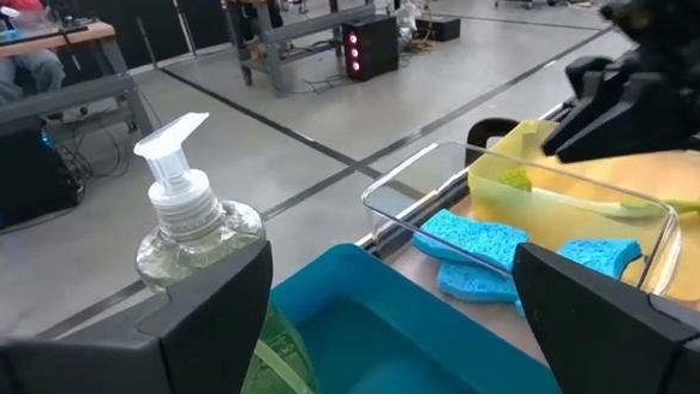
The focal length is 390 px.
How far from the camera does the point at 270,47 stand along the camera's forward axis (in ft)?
11.036

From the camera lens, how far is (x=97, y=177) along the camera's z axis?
268.4 cm

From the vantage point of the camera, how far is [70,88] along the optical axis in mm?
2385

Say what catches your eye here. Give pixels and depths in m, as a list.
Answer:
- yellow-green brush [579, 201]: 0.442 m

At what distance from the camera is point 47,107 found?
230.7cm

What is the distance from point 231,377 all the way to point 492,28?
531.4 centimetres

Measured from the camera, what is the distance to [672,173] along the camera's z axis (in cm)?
49.0

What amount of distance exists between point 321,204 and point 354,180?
10.93 inches

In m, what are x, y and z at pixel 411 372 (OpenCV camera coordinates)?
(0.054, 0.154, 0.337)

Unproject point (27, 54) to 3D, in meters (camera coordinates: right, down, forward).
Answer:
(-1.942, -0.857, 2.390)

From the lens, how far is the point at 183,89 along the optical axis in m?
4.074

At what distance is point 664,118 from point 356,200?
1874 mm

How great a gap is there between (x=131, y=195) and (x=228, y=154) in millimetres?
659

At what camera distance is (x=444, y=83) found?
337.6 centimetres

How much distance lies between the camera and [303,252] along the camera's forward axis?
5.973ft

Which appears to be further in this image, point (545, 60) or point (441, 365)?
point (545, 60)

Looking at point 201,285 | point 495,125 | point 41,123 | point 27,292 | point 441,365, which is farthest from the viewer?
point 41,123
